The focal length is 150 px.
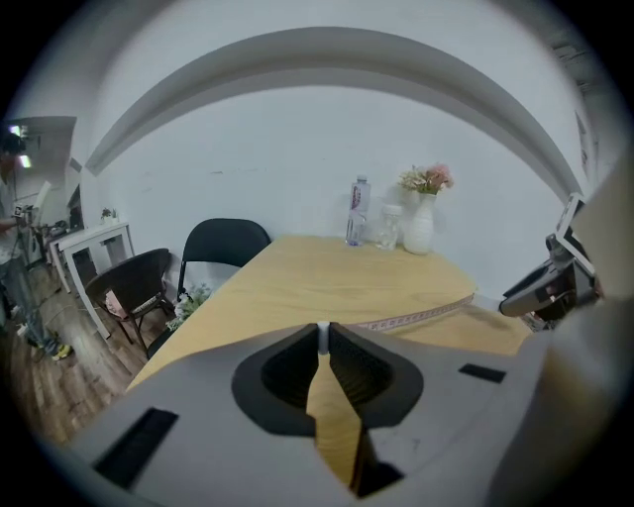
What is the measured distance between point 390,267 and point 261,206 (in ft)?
1.66

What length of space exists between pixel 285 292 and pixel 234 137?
2.104 ft

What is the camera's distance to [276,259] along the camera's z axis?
1.175ft

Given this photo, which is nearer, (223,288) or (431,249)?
(223,288)

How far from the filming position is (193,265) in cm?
66.7

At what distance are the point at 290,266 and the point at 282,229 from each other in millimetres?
287

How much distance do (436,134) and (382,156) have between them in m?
0.26

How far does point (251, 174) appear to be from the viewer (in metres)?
0.51

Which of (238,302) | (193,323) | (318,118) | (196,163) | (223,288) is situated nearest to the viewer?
(193,323)

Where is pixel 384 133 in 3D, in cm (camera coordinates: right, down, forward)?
(22.9, -42.3, 42.5)

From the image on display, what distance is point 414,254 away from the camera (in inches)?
17.64

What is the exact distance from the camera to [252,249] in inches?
20.38

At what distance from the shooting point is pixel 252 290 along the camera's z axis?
0.785 ft

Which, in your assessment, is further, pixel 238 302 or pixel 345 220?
pixel 345 220

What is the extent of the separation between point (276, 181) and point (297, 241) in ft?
0.79

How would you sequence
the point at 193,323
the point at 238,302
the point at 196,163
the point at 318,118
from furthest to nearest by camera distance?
the point at 196,163
the point at 318,118
the point at 238,302
the point at 193,323

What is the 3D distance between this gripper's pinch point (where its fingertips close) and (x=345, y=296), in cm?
14.0

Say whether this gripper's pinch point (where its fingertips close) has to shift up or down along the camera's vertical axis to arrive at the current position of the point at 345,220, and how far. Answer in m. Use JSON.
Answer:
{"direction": "up", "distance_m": 0.171}

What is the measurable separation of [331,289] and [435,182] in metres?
0.43

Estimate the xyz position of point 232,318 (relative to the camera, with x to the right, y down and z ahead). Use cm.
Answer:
(-12.0, 9.1, 17.7)

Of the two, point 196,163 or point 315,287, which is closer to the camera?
point 315,287

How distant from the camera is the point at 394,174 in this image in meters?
0.47

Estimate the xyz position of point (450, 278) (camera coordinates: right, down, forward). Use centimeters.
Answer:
(32.8, 6.9, 30.5)

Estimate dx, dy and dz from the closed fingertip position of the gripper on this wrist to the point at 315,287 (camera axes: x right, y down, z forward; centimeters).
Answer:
(-1.7, 1.1, 15.3)

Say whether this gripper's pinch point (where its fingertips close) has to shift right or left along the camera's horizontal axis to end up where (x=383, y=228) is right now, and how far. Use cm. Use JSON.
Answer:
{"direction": "right", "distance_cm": 19.3}

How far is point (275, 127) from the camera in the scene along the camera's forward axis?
44.6 centimetres

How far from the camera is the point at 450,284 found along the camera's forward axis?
280 mm
